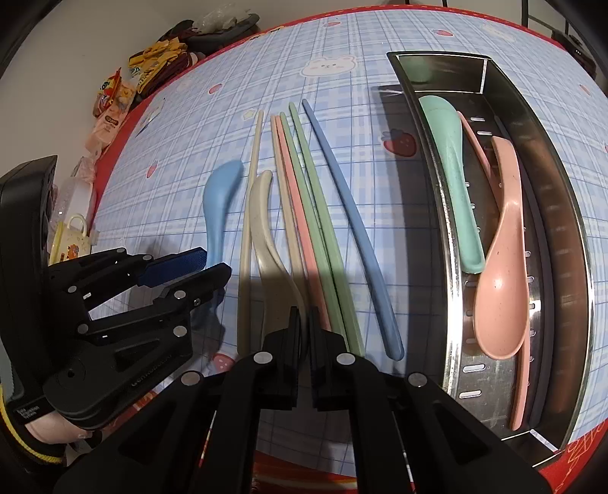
How far back is pixel (175, 95) relative to pixel (467, 148), as seen by the camera? Use a full sentence. The offset in depth of pixel (175, 95) relative to pixel (467, 148) is 23.4 centimetres.
How far back is pixel (348, 164) relative to pixel (311, 422), as seen by the camera? Use a full sentence. The offset in depth of pixel (348, 164) relative to pixel (311, 422) is 4.0 centimetres.
How far back is pixel (130, 134) relative to pixel (425, 342), as seen by the camera? Use a full sentence. The offset in depth of pixel (130, 134) relative to pixel (425, 342) is 30.1 centimetres.
